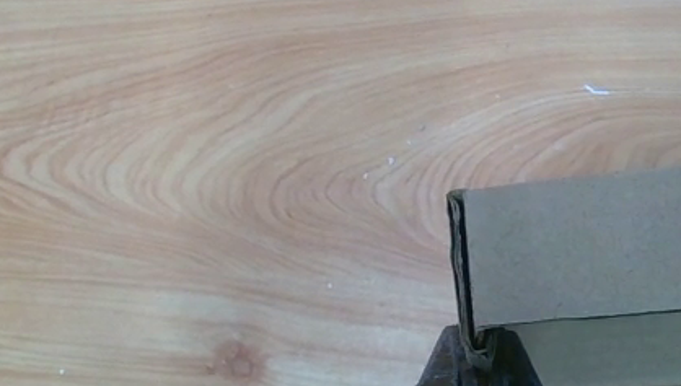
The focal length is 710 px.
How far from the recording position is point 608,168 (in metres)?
0.186

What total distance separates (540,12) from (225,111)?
0.316 feet

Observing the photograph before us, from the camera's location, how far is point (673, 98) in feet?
0.604

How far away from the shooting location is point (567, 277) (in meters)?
0.099

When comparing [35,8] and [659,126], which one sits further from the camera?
[35,8]

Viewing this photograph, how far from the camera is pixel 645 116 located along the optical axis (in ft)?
0.608

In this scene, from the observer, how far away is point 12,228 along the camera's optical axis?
0.234m

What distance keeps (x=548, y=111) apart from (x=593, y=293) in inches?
4.18

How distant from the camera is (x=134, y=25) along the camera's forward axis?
9.29 inches

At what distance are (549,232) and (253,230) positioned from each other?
12.3cm

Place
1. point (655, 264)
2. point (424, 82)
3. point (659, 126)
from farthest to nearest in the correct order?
point (424, 82) → point (659, 126) → point (655, 264)

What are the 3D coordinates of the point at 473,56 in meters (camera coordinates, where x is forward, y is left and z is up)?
(0.203, -0.038, 0.039)

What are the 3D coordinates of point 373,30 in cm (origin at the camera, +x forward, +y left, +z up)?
(21.4, -1.1, 4.7)

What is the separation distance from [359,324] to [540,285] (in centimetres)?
10.3

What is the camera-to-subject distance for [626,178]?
0.101m

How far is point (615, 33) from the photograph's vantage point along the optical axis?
19.3 cm

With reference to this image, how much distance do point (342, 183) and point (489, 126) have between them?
4.5cm

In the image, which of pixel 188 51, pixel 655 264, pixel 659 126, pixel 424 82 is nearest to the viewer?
pixel 655 264

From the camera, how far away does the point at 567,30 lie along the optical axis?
0.197 metres

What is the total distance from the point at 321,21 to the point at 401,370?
0.343 ft

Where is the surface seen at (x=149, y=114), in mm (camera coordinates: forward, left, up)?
(229, 55, 23)

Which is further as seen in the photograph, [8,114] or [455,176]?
[8,114]

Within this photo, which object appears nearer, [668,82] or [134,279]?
[668,82]
